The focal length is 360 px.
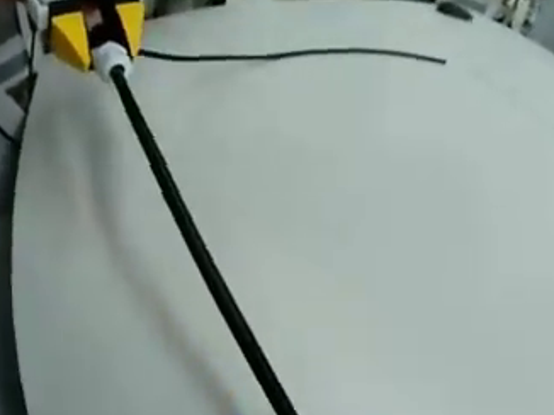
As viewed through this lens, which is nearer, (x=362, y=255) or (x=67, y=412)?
(x=67, y=412)

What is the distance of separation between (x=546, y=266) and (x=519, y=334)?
69 millimetres

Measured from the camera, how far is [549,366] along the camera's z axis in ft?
0.470

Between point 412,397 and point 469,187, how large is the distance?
6.85 inches

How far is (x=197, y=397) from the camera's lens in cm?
14.0

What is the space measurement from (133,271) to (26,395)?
93 millimetres

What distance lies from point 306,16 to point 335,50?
20.4 cm

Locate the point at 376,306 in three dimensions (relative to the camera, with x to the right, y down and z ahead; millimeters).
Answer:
(51, 50, 175)

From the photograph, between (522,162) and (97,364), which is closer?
(97,364)

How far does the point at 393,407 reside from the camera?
136mm

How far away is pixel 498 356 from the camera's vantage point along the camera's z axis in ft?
0.495

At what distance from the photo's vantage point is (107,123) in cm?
31.1

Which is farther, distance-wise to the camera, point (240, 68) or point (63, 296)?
point (240, 68)

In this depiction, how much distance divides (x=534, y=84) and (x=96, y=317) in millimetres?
665

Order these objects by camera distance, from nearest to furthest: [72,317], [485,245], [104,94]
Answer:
1. [72,317]
2. [485,245]
3. [104,94]

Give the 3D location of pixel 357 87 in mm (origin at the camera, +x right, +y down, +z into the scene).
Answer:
(83, -129, 362)

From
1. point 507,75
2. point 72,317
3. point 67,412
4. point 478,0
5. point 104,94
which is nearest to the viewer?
point 67,412

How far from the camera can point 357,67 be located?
40.7cm

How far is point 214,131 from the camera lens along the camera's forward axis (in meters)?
0.292

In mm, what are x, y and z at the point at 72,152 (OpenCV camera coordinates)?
(-180, -54, 279)

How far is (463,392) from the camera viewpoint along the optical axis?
0.139 m

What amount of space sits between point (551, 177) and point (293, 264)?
0.272 m

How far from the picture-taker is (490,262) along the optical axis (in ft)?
0.646
